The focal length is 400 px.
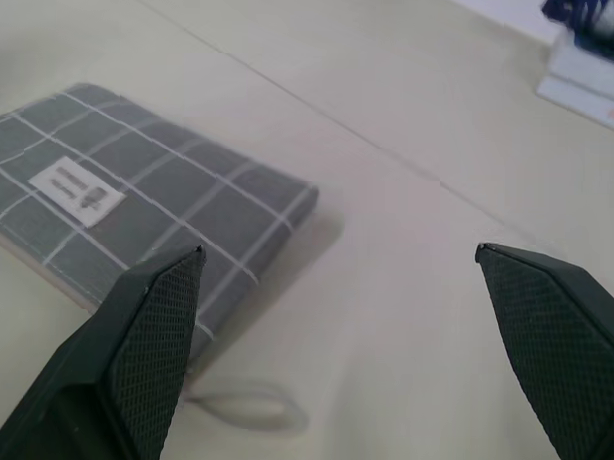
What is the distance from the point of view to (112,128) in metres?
0.255

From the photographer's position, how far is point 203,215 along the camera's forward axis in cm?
21.6

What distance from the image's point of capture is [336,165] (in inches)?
11.99

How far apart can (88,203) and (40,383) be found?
18.0 cm

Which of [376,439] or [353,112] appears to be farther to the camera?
[353,112]

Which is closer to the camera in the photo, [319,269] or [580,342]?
[580,342]

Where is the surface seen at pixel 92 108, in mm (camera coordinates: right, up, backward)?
(-147, 83, -268)

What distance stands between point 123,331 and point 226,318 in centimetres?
13.3

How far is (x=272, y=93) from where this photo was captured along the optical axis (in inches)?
13.89

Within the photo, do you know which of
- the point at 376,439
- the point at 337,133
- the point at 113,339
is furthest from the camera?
the point at 337,133

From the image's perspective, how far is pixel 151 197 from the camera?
22.0 cm

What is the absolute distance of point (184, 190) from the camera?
0.741 feet

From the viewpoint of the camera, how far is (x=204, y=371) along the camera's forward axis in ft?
0.620

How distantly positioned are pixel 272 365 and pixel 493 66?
1.469ft

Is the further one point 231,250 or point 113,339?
point 231,250

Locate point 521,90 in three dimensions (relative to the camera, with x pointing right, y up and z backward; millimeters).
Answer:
(242, 158, -441)

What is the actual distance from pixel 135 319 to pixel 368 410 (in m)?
0.159

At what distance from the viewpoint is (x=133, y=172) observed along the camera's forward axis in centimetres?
23.0

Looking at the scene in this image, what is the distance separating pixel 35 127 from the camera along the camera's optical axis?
250 millimetres

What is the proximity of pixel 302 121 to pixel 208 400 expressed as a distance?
23.3 cm

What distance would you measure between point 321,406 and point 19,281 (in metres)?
0.167

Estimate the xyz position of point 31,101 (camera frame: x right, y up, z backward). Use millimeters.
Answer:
(-202, 94, -286)

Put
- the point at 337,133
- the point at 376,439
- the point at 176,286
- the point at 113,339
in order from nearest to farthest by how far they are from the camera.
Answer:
the point at 113,339
the point at 176,286
the point at 376,439
the point at 337,133
